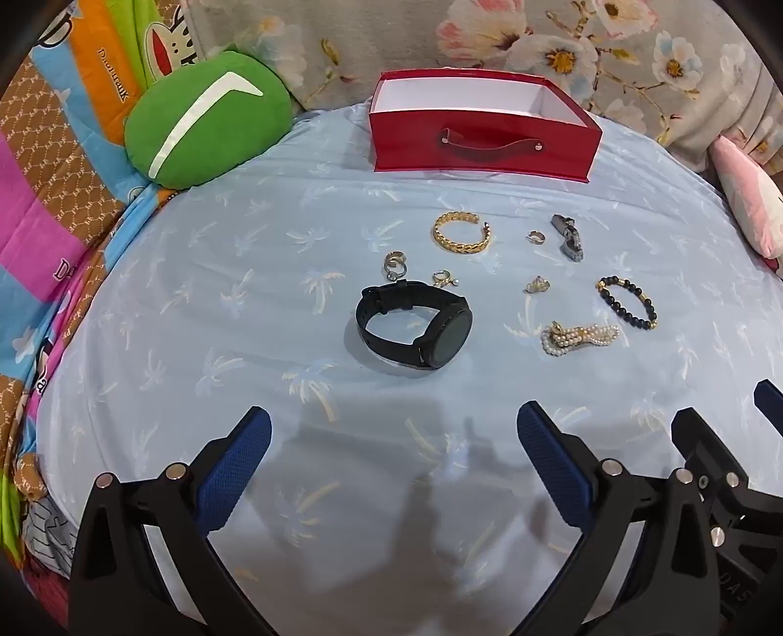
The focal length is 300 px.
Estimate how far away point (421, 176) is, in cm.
37.1
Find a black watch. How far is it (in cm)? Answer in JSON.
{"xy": [447, 332], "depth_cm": 18.4}
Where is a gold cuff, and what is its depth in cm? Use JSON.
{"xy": [460, 248], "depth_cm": 27.4}
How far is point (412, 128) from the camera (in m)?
0.333
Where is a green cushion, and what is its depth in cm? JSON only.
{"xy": [240, 124], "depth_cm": 43.8}
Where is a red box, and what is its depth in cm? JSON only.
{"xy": [430, 118], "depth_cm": 31.5}
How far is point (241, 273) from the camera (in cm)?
28.7
